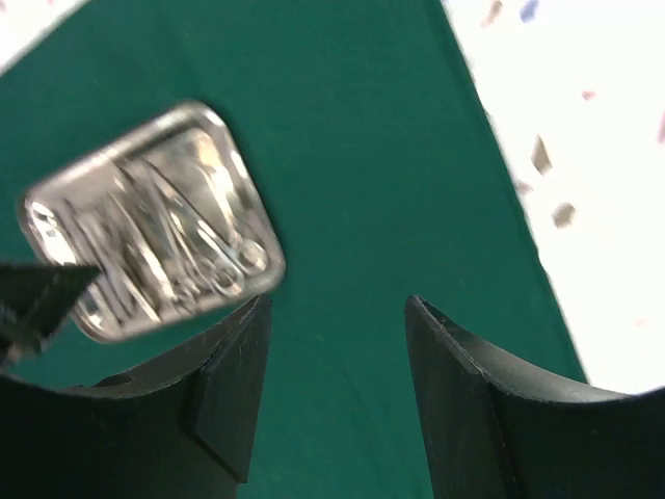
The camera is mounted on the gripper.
**Question:** Can you tell how far the point at (65,22) is from the camera? Tell me briefly.
**Answer:** Roughly 0.331 m from the viewpoint.

**Question:** Distance of the point at (631,177) from camera < 0.56 m? Yes or no?
**Answer:** Yes

**Question:** Tell me how far into the scene the point at (312,384) sits, measured from the camera. Answer in a sentence.
**Answer:** It's roughly 0.371 m from the lens.

**Question:** What's the camera depth reading for the point at (298,133)? Tell me briefly.
**Answer:** 0.310 m or so.

**Question:** i need the depth for the point at (464,464)
Tell me briefly.
**Answer:** About 0.080 m from the camera.

**Question:** How far away from the viewer does the point at (254,159) sit? Tell me briefly.
**Answer:** Somewhere near 0.324 m.

**Question:** Is the point at (581,47) more distant from the camera than 0.1 m? Yes or no?
**Answer:** Yes

